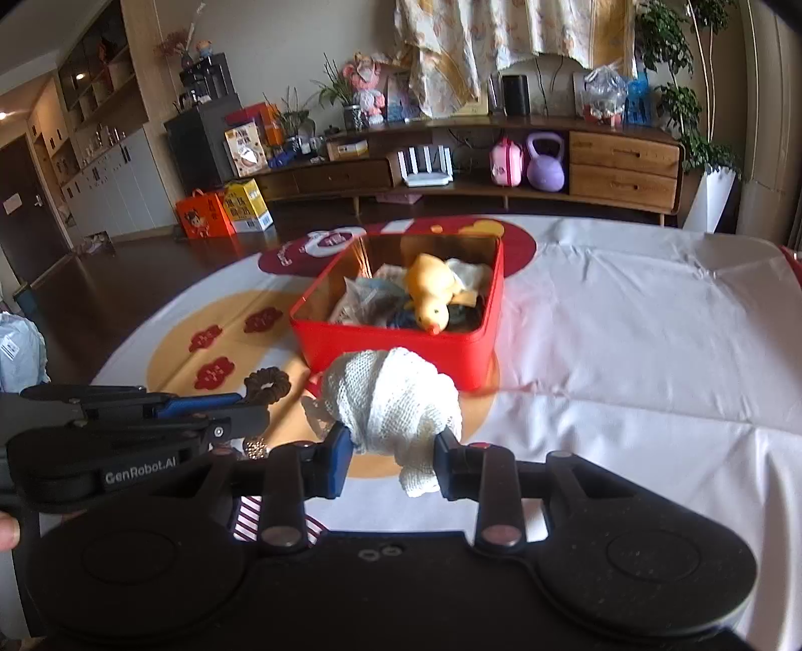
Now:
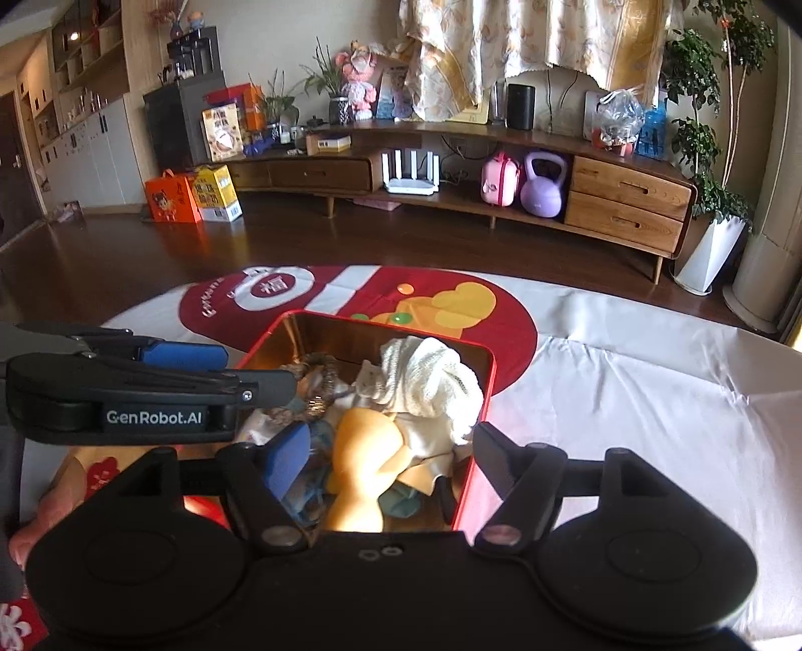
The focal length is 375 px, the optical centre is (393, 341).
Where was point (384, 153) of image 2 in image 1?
[399, 151]
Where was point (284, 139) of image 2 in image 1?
[305, 149]
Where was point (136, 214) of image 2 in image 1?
[168, 235]
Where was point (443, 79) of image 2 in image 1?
[443, 79]
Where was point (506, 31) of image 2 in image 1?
[492, 28]
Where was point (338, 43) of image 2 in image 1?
[343, 57]
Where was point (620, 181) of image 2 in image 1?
[613, 148]
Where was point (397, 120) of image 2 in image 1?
[407, 121]
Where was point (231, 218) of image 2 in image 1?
[263, 227]
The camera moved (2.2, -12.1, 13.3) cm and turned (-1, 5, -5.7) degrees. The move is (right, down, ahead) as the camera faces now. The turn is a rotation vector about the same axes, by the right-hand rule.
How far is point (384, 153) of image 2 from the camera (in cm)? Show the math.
Match in image 1: (399, 151)
Lens distortion: too large to triangulate
Estimated depth ≈ 152.2 cm
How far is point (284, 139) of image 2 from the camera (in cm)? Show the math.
Match in image 1: (305, 149)
Lens distortion: too large to triangulate
Estimated depth ≈ 174.8 cm
